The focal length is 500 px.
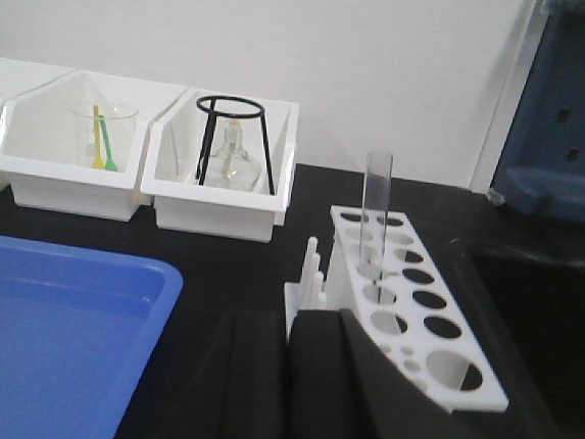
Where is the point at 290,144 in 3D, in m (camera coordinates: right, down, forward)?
(-0.002, -0.081, 0.542)

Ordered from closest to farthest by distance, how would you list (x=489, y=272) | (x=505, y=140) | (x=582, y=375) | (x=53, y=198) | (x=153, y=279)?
1. (x=153, y=279)
2. (x=53, y=198)
3. (x=489, y=272)
4. (x=582, y=375)
5. (x=505, y=140)

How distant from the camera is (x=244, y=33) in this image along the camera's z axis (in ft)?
2.38

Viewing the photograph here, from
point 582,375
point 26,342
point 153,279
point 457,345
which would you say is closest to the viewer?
point 457,345

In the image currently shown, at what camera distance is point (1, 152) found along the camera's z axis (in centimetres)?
52.5

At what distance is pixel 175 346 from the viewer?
0.40 meters

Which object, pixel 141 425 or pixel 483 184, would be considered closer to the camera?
pixel 141 425

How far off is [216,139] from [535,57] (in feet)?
1.50

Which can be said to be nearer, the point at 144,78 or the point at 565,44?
the point at 565,44

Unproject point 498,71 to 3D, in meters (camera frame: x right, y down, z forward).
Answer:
(0.296, -0.212, 0.733)

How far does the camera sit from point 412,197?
745 mm

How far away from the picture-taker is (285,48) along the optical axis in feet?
2.40

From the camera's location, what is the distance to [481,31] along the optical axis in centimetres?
71.0

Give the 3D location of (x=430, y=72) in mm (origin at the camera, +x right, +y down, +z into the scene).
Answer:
(200, -213, 738)

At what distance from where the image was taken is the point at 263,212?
1.777ft

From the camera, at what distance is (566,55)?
2.264 ft

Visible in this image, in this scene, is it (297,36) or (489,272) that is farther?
(297,36)

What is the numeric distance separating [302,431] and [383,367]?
0.02 m

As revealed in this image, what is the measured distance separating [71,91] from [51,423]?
47.0cm

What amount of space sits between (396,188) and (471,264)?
0.703ft

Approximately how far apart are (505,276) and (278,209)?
0.31 m

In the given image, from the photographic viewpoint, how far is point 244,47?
0.73 meters

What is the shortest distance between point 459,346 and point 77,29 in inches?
27.44
